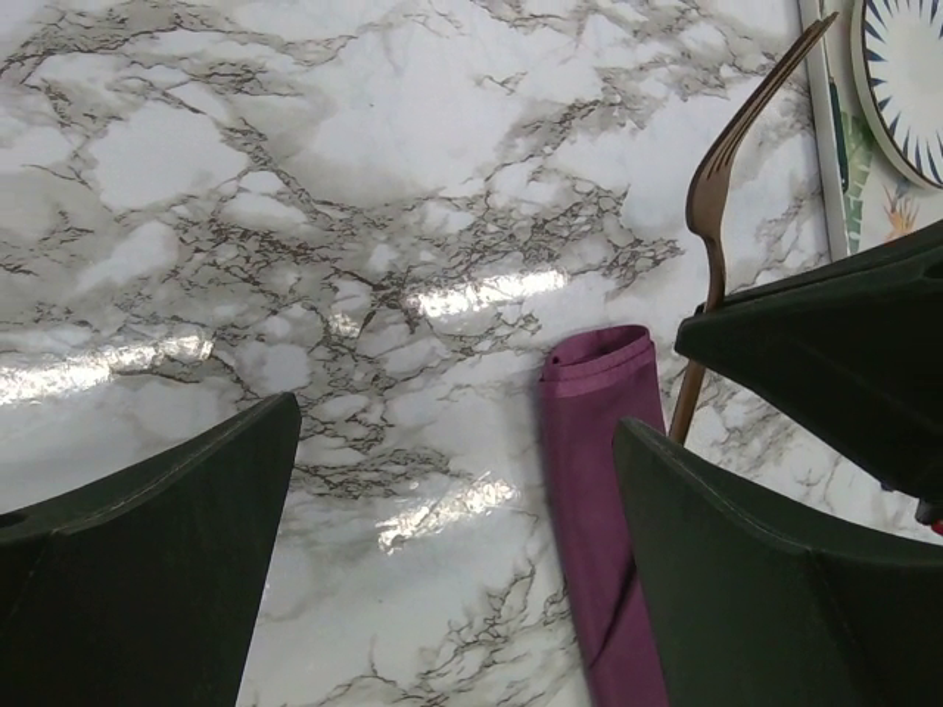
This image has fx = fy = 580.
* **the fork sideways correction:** 2.9 inches to the right
